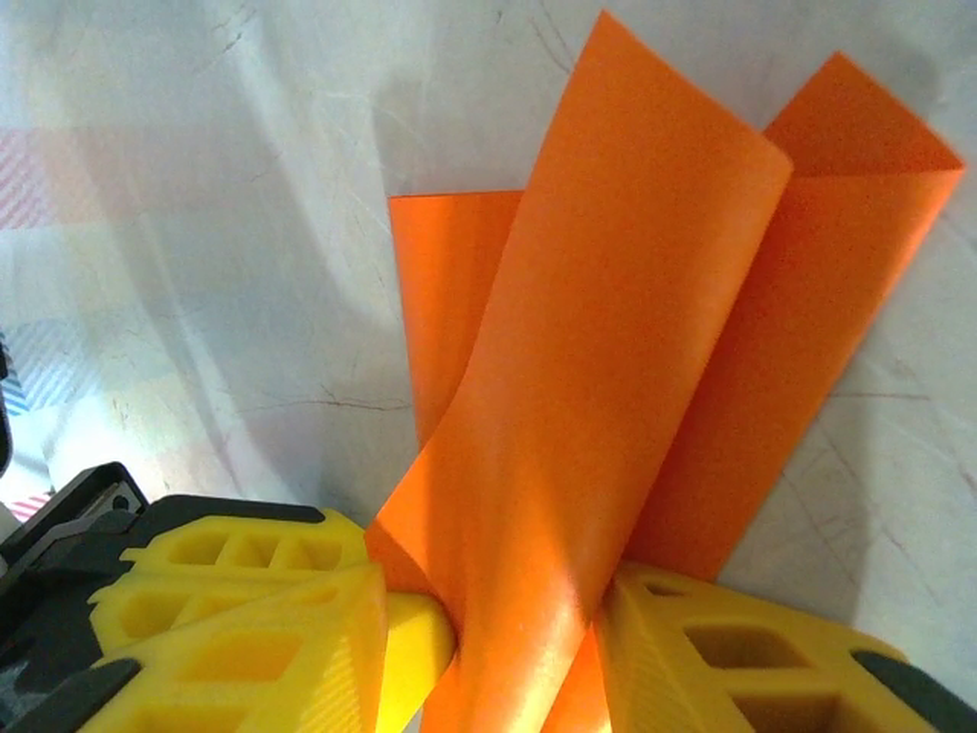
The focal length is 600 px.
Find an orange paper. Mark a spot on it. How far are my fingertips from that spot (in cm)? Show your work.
Where the fingertips would meet: at (491, 595), depth ~ 9.3 cm
Orange paper: at (652, 191), depth ~ 7.0 cm
Ahead = object depth - fingertip depth = 7.0 - 9.3 = -2.3 cm
Right of the fingertips ~ 1.9 cm
Down from the fingertips ~ -5.6 cm
Total distance = sqrt(ahead**2 + right**2 + down**2) = sqrt((-2.3)**2 + 1.9**2 + (-5.6)**2) = 6.3 cm
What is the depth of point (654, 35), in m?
0.065
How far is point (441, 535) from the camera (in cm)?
11.6
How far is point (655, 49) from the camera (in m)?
0.066
